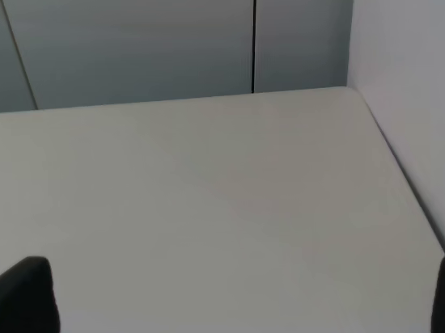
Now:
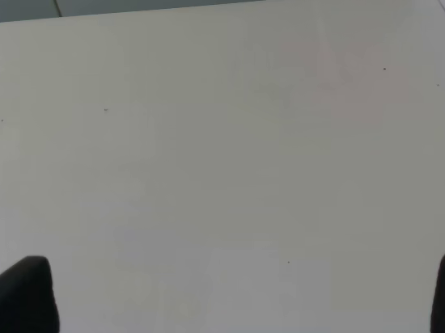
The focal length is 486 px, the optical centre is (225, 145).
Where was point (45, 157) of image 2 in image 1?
[25, 240]
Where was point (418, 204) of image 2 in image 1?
[344, 276]
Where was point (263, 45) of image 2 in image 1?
[218, 136]
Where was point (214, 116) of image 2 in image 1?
[176, 200]
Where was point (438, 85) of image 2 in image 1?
[361, 172]
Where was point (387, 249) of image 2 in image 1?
[319, 316]
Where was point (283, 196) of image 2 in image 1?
[234, 272]
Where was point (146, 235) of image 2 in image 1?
[115, 310]
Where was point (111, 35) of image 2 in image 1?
[85, 126]
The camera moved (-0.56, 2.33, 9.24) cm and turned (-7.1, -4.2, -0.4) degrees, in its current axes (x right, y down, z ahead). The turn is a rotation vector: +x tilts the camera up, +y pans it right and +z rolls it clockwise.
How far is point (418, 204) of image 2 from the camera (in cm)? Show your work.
Same point in image 1: (344, 276)
Lens distortion: small
Corrected for the turn = (344, 276) rotated by (7.1, 4.2, 0.4) degrees = (378, 216)
Parallax in x = 378 - 418 = -40 px
Pixels from centre = 378 - 225 = 153 px
Depth = (focal length × move right - pixels from centre × move ahead) / parallax = (486 × (-0.56) - 153 × 9.24) / (-40) = (-272.16 - 1413.72) / (-40) = -1685.88 / (-40) = 42.1 cm
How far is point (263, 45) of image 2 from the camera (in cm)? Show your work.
Same point in image 1: (218, 136)
Lens distortion: small
Corrected for the turn = (218, 136) rotated by (7.1, 4.2, 0.4) degrees = (254, 75)
Parallax in y = 75 - 45 = 30 px
Pixels from centre = 75 - 145 = -70 px
Depth = (focal length × move down - pixels from centre × move ahead) / parallax = (486 × 2.33 - (-70) × 9.24) / 30 = (1132.38 - (-646.8)) / 30 = 1779.18 / 30 = 59.3 cm
